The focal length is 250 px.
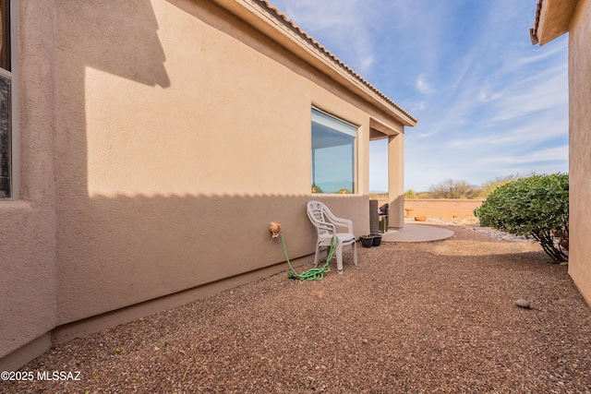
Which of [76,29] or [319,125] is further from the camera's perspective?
[319,125]

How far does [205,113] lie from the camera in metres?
3.28

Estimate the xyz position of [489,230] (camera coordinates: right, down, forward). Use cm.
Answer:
(794, 136, 1014)

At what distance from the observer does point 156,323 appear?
2619mm

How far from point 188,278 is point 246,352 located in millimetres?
1404

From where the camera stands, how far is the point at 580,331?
2252mm

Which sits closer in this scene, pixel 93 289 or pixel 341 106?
pixel 93 289

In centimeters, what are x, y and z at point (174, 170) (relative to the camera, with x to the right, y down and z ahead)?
(-143, -32, 295)

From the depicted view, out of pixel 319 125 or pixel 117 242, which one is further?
pixel 319 125

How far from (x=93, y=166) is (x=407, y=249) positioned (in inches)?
244

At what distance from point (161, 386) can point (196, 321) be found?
3.24 feet

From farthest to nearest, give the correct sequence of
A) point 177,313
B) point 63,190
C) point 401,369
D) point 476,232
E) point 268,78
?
1. point 476,232
2. point 268,78
3. point 177,313
4. point 63,190
5. point 401,369

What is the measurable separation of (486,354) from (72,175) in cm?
380

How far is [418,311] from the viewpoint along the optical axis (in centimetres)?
280

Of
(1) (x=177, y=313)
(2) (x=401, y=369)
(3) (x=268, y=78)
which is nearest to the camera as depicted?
(2) (x=401, y=369)

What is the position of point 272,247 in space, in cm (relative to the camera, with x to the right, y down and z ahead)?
(-39, 87, 423)

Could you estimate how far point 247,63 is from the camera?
152 inches

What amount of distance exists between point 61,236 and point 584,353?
436 cm

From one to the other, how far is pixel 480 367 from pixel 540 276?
10.6ft

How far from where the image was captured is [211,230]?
331 cm

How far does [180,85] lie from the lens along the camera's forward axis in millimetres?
3049

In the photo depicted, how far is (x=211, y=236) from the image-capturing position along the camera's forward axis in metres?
3.30

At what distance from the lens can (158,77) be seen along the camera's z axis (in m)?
2.86
